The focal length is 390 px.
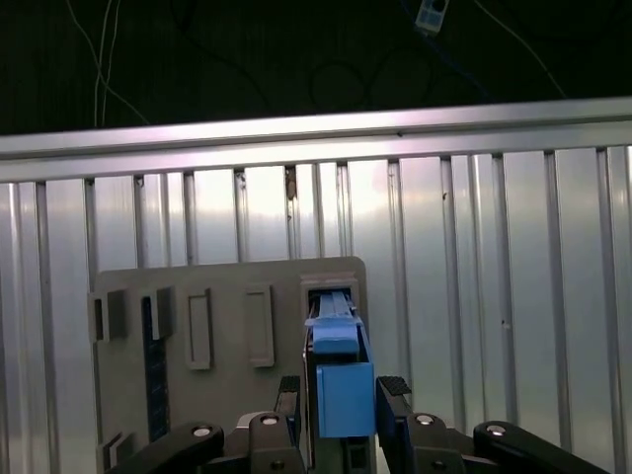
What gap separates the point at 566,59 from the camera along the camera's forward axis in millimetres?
1118

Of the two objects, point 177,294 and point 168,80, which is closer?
point 177,294

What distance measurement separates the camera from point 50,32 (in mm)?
1174

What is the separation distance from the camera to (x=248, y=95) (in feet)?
3.739

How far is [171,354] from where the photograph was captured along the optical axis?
0.971 ft

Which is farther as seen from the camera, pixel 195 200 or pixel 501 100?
pixel 501 100

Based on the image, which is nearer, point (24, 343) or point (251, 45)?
point (24, 343)

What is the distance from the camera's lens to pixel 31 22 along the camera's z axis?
117.9cm

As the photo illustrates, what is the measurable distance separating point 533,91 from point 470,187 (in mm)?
1043

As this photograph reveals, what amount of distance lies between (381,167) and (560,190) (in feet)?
0.455

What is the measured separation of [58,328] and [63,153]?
13.9 centimetres

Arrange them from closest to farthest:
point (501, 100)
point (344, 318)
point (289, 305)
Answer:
point (344, 318) → point (289, 305) → point (501, 100)

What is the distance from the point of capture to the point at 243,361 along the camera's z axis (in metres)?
0.293

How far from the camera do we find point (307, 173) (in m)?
0.304

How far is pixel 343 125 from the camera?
0.301 meters

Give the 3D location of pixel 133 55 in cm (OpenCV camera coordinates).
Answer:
(-54.0, -55.9, 115.8)

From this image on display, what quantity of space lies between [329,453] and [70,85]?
138.1cm

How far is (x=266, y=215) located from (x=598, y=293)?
10.35 inches

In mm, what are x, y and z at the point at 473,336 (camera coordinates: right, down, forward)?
(122, 72, 300)

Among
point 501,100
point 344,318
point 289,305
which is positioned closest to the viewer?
point 344,318

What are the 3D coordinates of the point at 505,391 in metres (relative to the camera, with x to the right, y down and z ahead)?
(0.146, 0.114, 0.298)

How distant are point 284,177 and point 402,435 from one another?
0.222 meters

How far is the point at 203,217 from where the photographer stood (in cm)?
30.5
